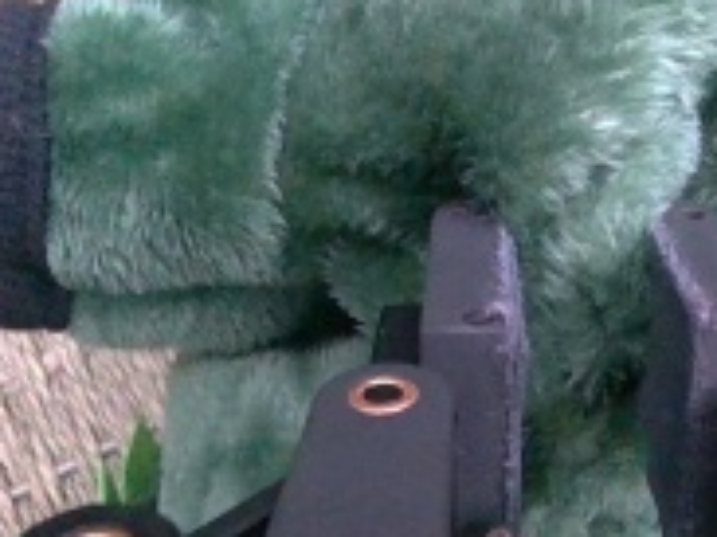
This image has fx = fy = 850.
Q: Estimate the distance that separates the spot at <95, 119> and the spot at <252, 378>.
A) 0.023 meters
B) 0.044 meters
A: B)
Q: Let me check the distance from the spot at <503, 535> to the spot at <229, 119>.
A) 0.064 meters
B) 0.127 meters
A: A)
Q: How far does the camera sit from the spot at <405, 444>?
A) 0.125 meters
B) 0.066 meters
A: B)
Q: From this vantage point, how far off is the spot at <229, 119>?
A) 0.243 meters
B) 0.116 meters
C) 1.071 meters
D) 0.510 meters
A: B)
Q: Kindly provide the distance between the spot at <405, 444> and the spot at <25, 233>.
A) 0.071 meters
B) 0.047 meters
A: A)
